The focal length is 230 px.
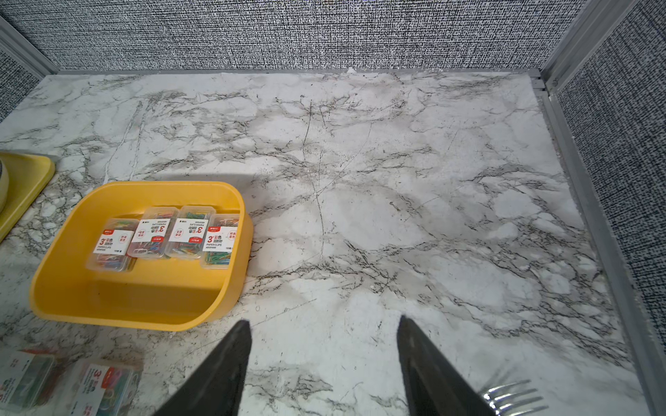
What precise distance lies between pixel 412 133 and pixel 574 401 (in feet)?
1.15

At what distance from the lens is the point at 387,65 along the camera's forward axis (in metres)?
0.49

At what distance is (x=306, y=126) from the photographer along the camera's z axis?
1.412 ft

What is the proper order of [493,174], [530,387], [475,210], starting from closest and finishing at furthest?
[530,387] → [475,210] → [493,174]

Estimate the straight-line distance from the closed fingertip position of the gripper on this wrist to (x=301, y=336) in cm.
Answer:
21.0

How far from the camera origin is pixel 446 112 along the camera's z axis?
411 millimetres

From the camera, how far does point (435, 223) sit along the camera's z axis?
324 millimetres

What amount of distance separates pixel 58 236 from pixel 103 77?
48.0 cm

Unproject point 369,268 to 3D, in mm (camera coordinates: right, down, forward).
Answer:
(59, 81, 306)

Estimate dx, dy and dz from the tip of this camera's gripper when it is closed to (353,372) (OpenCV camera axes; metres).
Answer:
(0.032, 0.125, 0.162)

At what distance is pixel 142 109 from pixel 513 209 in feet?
2.32

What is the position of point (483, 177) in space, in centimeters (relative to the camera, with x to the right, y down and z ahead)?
(23.7, -3.4, 34.8)

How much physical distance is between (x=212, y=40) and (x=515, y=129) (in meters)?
0.61

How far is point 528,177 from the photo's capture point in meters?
0.34

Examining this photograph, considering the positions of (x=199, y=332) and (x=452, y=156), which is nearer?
(x=199, y=332)

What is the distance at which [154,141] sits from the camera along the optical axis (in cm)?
45.3

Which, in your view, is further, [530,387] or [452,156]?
[452,156]

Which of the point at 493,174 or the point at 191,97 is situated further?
the point at 191,97

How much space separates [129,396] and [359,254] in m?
0.31

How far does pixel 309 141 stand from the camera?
41.3 cm

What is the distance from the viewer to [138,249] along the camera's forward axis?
31.9cm

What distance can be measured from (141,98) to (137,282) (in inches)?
15.79

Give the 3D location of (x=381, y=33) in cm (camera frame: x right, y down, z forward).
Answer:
(11.1, -30.4, 45.1)

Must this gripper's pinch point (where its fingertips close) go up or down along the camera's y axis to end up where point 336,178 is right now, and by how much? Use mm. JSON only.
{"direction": "up", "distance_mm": 86}

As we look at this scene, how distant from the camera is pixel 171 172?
413mm

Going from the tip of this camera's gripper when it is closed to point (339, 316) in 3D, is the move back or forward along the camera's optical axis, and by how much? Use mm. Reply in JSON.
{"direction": "forward", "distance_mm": 188}

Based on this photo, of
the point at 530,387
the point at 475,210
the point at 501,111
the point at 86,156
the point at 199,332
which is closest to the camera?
the point at 530,387
